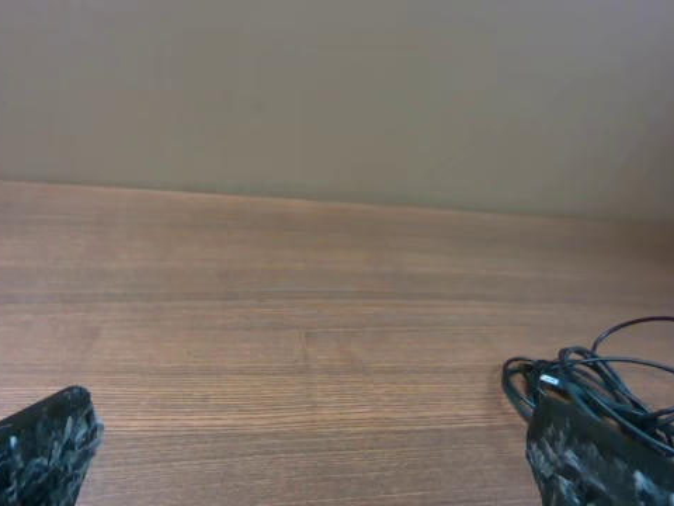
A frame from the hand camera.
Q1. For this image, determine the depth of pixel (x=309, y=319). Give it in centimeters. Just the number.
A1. 40.1

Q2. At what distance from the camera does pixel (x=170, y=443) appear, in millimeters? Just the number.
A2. 273

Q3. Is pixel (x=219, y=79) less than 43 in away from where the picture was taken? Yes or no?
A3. Yes

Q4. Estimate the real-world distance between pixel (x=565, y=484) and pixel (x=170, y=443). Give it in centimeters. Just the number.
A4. 24.8

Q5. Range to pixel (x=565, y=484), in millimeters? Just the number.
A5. 84

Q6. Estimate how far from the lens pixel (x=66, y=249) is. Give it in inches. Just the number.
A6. 17.1

